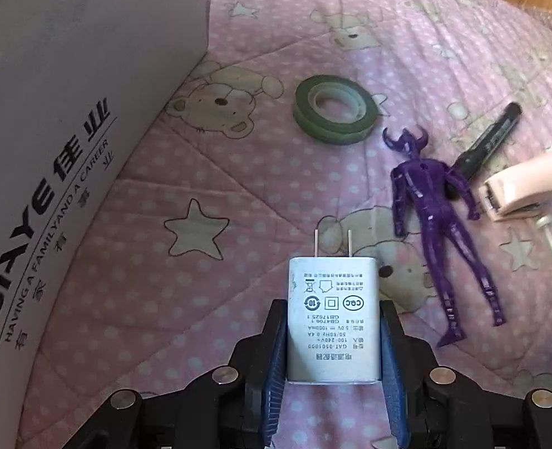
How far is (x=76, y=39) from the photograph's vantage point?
83 millimetres

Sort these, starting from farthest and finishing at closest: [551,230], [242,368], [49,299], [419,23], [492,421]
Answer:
[419,23]
[551,230]
[49,299]
[242,368]
[492,421]

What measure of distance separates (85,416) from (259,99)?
0.585ft

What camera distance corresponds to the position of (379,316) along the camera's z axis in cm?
10.3

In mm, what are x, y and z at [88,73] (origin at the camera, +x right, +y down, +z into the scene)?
(-67, -50, 97)

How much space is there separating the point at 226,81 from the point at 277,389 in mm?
166

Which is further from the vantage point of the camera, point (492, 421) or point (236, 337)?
point (236, 337)

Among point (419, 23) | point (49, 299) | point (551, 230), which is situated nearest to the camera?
point (49, 299)

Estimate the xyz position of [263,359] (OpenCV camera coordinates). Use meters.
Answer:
(-0.004, 0.036, 0.088)

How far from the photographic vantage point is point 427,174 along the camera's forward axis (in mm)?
159

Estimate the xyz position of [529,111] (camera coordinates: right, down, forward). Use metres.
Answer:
(0.218, -0.101, 0.229)

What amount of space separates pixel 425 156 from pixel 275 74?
4.03 inches

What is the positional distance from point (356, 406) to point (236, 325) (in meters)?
0.058

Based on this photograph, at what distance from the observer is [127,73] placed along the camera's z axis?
0.123 m

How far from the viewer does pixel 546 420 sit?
4.8cm

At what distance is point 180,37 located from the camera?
0.504ft

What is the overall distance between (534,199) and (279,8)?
0.232 m

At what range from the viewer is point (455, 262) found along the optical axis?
0.154m

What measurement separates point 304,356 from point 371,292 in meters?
0.030

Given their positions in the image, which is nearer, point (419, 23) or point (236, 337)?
point (236, 337)

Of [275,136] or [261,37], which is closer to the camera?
[275,136]

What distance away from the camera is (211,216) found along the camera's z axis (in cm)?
15.0

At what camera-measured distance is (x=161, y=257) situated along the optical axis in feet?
0.457
